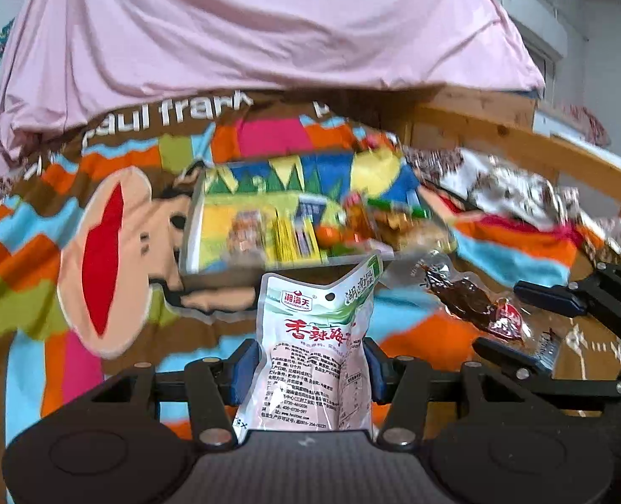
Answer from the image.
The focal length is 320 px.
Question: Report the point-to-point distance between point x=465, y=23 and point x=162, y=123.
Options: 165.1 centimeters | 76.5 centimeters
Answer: 76.5 centimeters

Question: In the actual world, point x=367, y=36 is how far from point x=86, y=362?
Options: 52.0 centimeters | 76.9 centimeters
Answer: 76.9 centimeters

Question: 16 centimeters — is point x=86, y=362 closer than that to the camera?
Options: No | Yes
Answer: No

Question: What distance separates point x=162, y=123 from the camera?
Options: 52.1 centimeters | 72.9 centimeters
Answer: 52.1 centimeters

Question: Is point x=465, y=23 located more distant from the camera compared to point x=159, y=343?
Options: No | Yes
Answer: Yes

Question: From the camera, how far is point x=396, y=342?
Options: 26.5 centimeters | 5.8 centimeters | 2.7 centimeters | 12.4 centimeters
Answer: 26.5 centimeters

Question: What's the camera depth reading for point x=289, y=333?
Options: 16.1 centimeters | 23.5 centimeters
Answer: 16.1 centimeters

